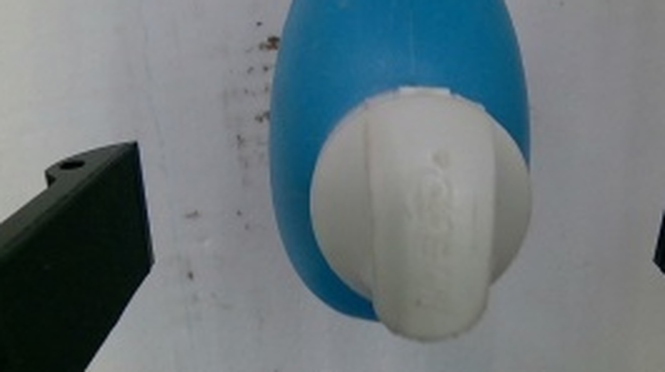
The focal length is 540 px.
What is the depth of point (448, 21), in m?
0.099
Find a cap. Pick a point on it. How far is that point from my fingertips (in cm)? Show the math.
Where the fingertips would meet: pixel (401, 185), depth ≈ 11.4 cm
Cap: pixel (423, 225), depth ≈ 7.1 cm
Forward = object depth - fingertip depth = 7.1 - 11.4 = -4.3 cm
Right of the fingertips ≈ -0.1 cm
Down from the fingertips ≈ 0.3 cm
Total distance = √(forward² + right² + down²) = √((-4.3)² + (-0.1)² + 0.3²) = 4.3 cm
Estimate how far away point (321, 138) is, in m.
0.094
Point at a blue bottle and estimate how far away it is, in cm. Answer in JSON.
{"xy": [393, 38], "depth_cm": 9.5}
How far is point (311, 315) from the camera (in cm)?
28.2
